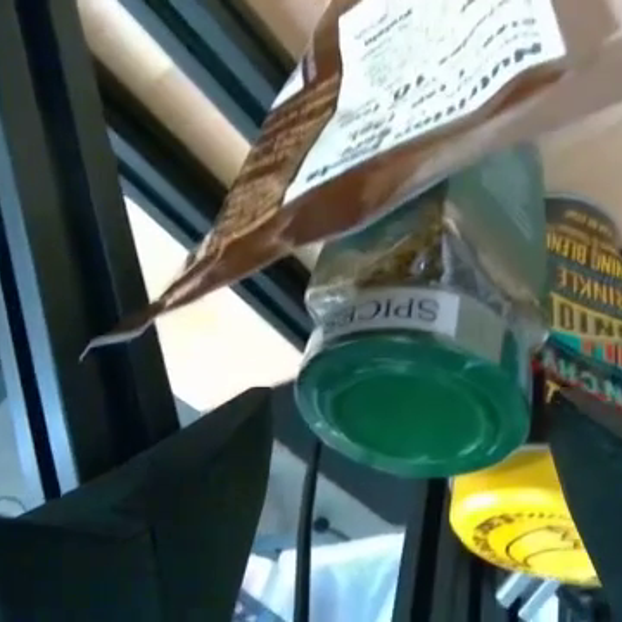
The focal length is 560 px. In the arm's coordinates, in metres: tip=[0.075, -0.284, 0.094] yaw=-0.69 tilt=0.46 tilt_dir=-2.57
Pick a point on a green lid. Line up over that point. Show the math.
Green lid: at (410, 403)
Where the gripper would land: (395, 414)
Error right in the image ≈ 0.003 m
Error up in the image ≈ 0.006 m
Image right, in the arm's axes = (cos(yaw), sin(yaw)) = (cos(-0.69), sin(-0.69)) = (0.771, -0.637)
Image up, in the arm's axes = (-sin(yaw), cos(yaw)) = (0.637, 0.771)
Move = error right × image right + error up × image up = 0.003 × (0.771, -0.637) + 0.006 × (0.637, 0.771) = (0.006, 0.003) m
Goal = tip + move = (0.075, -0.284) + (0.006, 0.003) = (0.081, -0.281) m
Distance to move = √(0.006² + 0.003²) = 0.007 m
Lined up to begin with (within 0.02 m)? 0.007 < 0.02, so yes
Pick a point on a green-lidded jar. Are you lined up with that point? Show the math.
Green-lidded jar: at (429, 282)
Where the gripper would land: (395, 414)
Error right in the image ≈ 0.004 m
Error up in the image ≈ 0.024 m
Image right, in the arm's axes = (cos(yaw), sin(yaw)) = (cos(-0.69), sin(-0.69)) = (0.771, -0.637)
Image up, in the arm's axes = (-sin(yaw), cos(yaw)) = (0.637, 0.771)
Move = error right × image right + error up × image up = 0.004 × (0.771, -0.637) + 0.024 × (0.637, 0.771) = (0.018, 0.016) m
Goal = tip + move = (0.075, -0.284) + (0.018, 0.016) = (0.093, -0.268) m
Distance to move = √(0.018² + 0.016²) = 0.024 m
Lined up (within 0.02 m)? 0.024 ≥ 0.02, so no
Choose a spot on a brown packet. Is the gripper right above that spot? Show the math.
Brown packet: at (336, 165)
Where the gripper would land: (395, 414)
Error right in the image ≈ -0.012 m
Error up in the image ≈ 0.050 m
Image right, in the arm's axes = (cos(yaw), sin(yaw)) = (cos(-0.69), sin(-0.69)) = (0.771, -0.637)
Image up, in the arm's axes = (-sin(yaw), cos(yaw)) = (0.637, 0.771)
Move = error right × image right + error up × image up = -0.012 × (0.771, -0.637) + 0.050 × (0.637, 0.771) = (0.023, 0.046) m
Goal = tip + move = (0.075, -0.284) + (0.023, 0.046) = (0.098, -0.238) m
Distance to move = √(0.023² + 0.046²) = 0.051 m
Lined up (within 0.02 m)? 0.051 ≥ 0.02, so no
